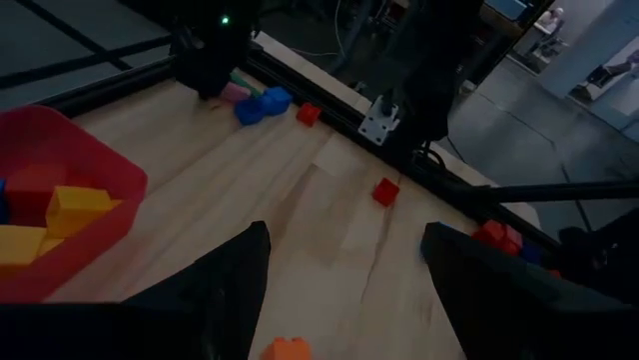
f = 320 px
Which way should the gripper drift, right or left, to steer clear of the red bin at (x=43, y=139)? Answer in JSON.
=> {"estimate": "right"}
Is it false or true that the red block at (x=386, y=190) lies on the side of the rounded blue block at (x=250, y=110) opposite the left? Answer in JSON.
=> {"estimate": "true"}
